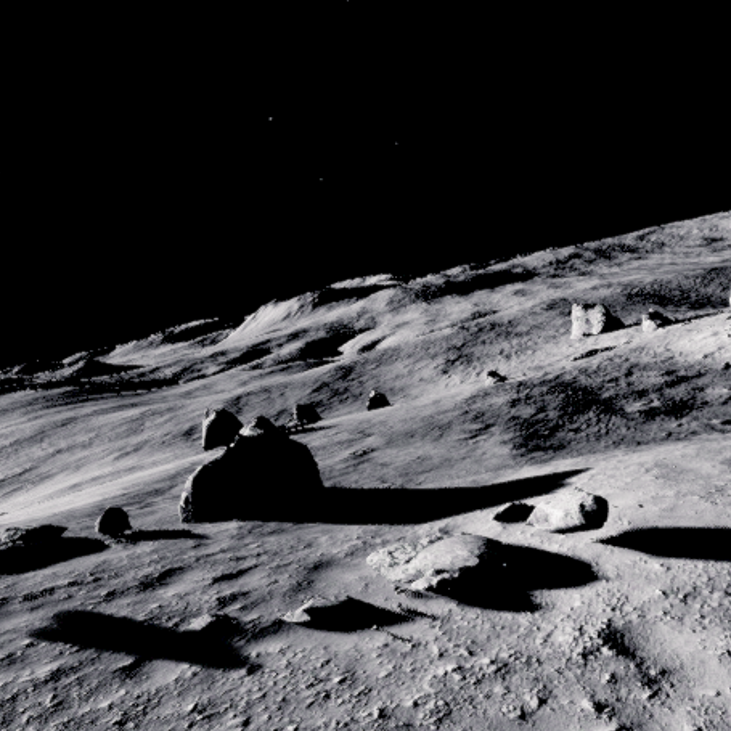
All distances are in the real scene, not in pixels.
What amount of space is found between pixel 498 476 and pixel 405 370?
65.6m

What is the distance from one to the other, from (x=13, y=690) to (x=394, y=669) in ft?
10.6

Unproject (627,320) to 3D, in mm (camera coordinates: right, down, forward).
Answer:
(39388, -6874, 77394)

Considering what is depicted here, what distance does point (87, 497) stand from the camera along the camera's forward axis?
20.4m

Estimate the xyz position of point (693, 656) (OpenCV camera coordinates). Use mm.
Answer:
(2402, 2117, 4006)

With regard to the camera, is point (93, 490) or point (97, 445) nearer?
point (93, 490)

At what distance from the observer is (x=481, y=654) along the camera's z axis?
14.8ft

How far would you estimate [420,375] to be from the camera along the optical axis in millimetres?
73377

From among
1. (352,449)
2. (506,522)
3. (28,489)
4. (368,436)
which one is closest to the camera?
(506,522)

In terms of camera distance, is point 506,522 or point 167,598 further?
point 506,522

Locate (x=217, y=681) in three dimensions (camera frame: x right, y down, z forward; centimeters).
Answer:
(-121, 257, 445)

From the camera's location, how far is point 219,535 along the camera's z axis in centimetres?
961

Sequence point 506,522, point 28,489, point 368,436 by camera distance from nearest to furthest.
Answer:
point 506,522
point 368,436
point 28,489

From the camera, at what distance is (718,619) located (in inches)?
173

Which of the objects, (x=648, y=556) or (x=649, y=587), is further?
(x=648, y=556)

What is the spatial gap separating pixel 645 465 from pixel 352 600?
21.6 feet

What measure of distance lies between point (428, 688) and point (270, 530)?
6.05m

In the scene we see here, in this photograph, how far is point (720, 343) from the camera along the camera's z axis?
29860mm

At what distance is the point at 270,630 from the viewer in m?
5.37

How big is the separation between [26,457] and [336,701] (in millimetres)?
87564

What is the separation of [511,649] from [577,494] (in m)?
2.25

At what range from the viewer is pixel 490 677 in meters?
4.16

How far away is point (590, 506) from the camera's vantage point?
5.72 m
